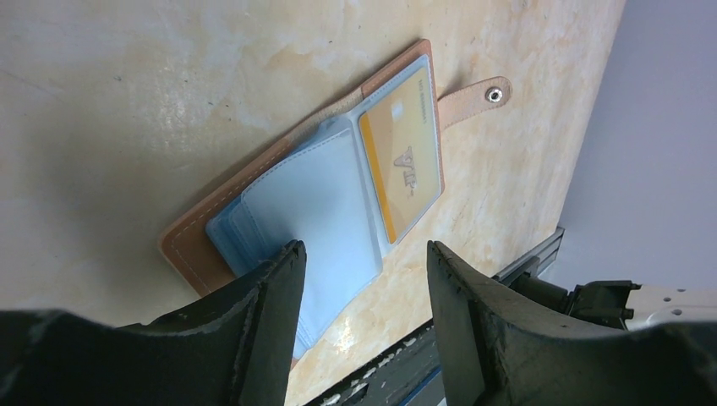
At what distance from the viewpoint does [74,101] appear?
90 millimetres

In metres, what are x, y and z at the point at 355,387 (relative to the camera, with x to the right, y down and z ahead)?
(-0.006, 0.125, 0.246)

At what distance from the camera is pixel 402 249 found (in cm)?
24.2

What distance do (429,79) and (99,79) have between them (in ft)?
0.478

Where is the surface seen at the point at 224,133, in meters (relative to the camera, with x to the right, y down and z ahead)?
(-0.047, -0.024, 0.123)

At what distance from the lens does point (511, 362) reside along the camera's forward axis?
0.214ft

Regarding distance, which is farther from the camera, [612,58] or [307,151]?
[612,58]

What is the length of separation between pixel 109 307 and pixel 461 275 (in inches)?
4.17

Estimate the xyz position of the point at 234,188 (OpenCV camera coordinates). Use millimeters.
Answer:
(-47, -5, 131)

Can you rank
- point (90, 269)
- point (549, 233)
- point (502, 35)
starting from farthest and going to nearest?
point (549, 233)
point (502, 35)
point (90, 269)

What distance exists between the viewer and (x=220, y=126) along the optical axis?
0.121m

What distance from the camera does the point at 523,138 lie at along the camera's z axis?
1.234 ft

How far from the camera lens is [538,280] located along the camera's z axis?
19.89 inches

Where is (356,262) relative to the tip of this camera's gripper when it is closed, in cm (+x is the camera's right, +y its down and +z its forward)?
(-0.4, 1.1, 3.9)

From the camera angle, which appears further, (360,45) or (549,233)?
(549,233)

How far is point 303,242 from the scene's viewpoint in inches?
6.04

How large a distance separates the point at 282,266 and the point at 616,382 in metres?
0.091

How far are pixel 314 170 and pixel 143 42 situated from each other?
7.2 cm

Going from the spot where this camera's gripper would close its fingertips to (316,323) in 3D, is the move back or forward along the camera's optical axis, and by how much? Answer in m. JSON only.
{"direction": "forward", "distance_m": 0.031}

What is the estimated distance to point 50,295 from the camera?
9.7 cm

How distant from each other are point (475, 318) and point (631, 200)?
0.761 m

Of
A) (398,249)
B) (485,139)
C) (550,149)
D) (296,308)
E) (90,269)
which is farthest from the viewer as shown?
(550,149)

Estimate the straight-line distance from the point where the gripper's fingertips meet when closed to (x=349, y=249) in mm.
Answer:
34

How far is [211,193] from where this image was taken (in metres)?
0.125

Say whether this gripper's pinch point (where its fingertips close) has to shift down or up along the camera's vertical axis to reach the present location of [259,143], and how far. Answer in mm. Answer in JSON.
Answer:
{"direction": "up", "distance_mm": 41}

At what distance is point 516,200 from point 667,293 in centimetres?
19.5

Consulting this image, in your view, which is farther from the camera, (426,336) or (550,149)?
(550,149)
